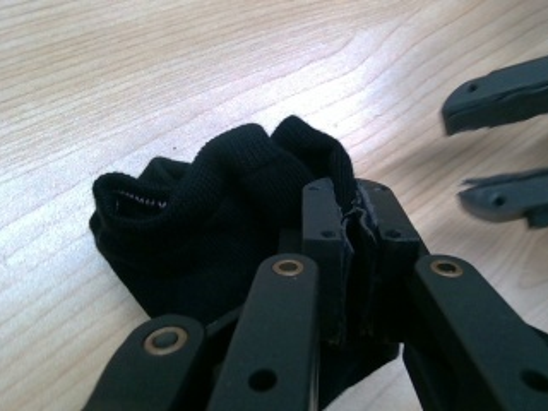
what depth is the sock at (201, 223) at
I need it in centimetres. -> 9.2 centimetres.
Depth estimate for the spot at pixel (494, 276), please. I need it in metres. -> 0.149 metres.
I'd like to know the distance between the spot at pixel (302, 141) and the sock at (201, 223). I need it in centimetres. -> 3.3 centimetres.
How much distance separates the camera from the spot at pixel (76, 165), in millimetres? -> 123 millimetres.
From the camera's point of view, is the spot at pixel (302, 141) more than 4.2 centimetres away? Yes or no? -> Yes.
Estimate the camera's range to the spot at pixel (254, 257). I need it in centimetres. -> 9.8 centimetres.
